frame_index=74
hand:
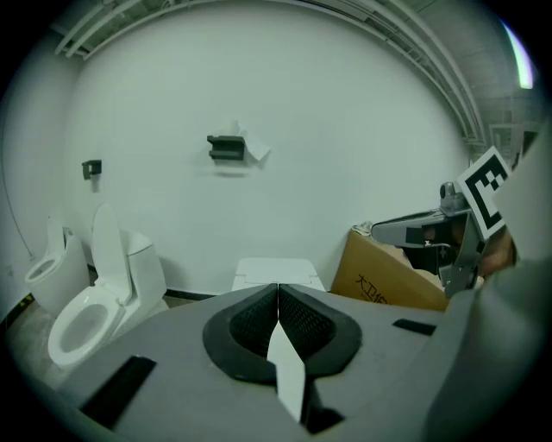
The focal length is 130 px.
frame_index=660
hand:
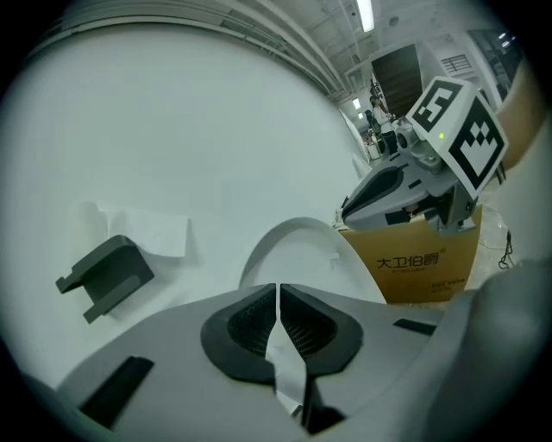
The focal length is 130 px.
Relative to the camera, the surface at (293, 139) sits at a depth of 68 centimeters.
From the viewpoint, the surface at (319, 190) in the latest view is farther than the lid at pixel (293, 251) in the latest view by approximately 47 centimeters.
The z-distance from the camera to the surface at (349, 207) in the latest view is 17 centimeters.
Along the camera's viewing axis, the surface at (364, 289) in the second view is 33 centimeters out.
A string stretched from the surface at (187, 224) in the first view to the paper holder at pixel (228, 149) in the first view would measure 47 centimeters.
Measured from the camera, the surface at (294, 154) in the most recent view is 65 centimeters away.
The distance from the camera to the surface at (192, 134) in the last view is 32 centimeters.
